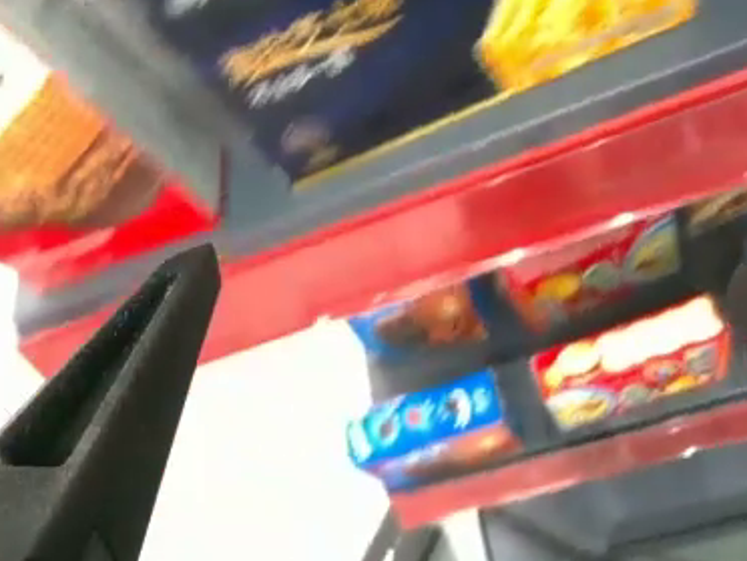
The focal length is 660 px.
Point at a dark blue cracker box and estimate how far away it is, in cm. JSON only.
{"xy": [432, 433], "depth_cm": 52.1}
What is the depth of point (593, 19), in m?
0.211
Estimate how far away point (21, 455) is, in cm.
8.0
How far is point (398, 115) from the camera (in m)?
0.230
